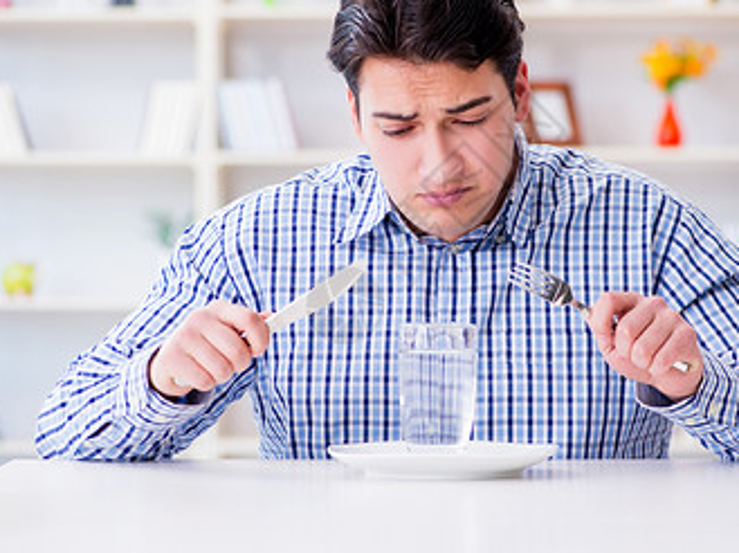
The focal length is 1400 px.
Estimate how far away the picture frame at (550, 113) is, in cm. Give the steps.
Endpoints: (553, 80), (554, 145)
Actual size ≈ 16.9 cm
Size in the image = √((554 - 553)² + (145 - 80)²) = 65 px
Distance = focal length × actual size / size in the image = 1400 × 16.9 / 65 = 364.0 cm
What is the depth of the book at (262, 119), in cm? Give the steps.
Endpoints: (218, 115), (291, 115)
Actual size ≈ 18.8 cm
Size in the image = 291 - 218 = 73 px
Distance = focal length × actual size / size in the image = 1400 × 18.8 / 73 = 360.5 cm
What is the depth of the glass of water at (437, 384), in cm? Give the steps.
Endpoints: (437, 322), (437, 446)
Actual size ≈ 11.8 cm
Size in the image = 446 - 322 = 124 px
Distance = focal length × actual size / size in the image = 1400 × 11.8 / 124 = 133.2 cm
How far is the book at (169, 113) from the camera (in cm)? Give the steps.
Endpoints: (168, 80), (168, 156)
Actual size ≈ 19.6 cm
Size in the image = 156 - 80 = 76 px
Distance = focal length × actual size / size in the image = 1400 × 19.6 / 76 = 361.1 cm
